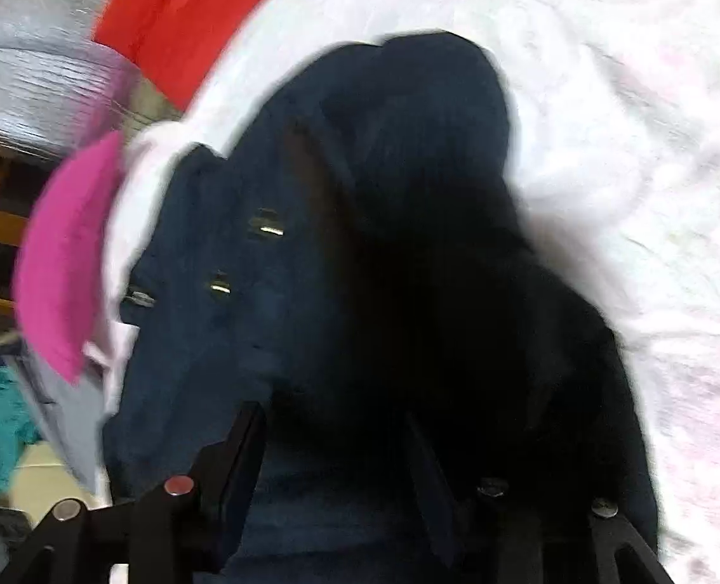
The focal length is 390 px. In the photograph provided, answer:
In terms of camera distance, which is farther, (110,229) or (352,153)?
(110,229)

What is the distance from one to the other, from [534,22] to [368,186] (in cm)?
12.6

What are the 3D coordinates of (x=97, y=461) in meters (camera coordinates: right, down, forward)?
(-0.512, 0.332, 0.586)

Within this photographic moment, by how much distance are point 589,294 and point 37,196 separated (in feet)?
3.59

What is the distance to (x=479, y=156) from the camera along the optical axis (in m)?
0.13

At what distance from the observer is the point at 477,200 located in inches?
5.06

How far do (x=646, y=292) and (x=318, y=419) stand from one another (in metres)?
0.12

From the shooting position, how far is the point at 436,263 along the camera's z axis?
12.4 cm

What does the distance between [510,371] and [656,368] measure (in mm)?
51

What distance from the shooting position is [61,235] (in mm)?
436

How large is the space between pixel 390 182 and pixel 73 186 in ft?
1.73

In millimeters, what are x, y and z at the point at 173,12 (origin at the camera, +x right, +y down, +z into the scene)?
(-300, -476, 474)

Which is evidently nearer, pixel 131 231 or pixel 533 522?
pixel 533 522

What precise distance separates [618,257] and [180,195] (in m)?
0.28

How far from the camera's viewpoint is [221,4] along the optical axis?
0.45 metres

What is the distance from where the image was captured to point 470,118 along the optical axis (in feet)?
0.43

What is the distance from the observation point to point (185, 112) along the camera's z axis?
546 millimetres

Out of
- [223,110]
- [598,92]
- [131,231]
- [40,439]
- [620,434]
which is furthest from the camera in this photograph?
[40,439]

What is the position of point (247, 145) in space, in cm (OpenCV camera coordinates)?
(-6.6, -8.8, 21.3)

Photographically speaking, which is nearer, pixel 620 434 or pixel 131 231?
pixel 620 434

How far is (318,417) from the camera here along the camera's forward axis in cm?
13.2

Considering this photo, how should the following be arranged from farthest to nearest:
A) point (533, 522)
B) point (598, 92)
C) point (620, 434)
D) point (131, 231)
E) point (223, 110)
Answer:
point (131, 231) → point (223, 110) → point (598, 92) → point (620, 434) → point (533, 522)

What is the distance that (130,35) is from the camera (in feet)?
1.69
